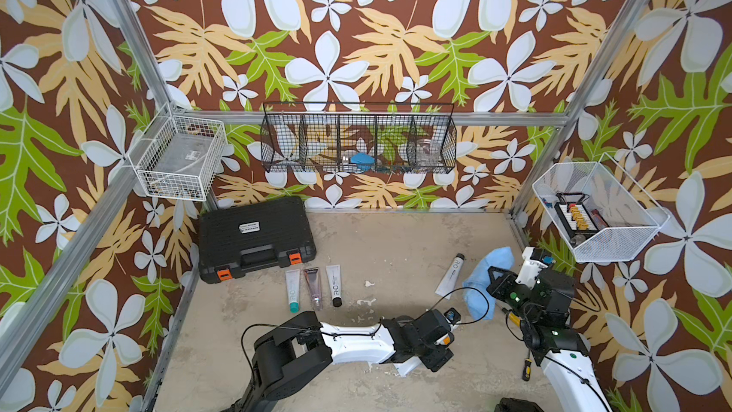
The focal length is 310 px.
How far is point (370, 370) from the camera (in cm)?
85.3
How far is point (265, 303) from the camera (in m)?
0.977
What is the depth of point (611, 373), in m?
0.810
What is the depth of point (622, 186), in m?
0.765
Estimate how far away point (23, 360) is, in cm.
48.7
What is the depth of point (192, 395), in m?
0.815
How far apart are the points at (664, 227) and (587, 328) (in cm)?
36.6
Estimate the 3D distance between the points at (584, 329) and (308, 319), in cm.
85.5
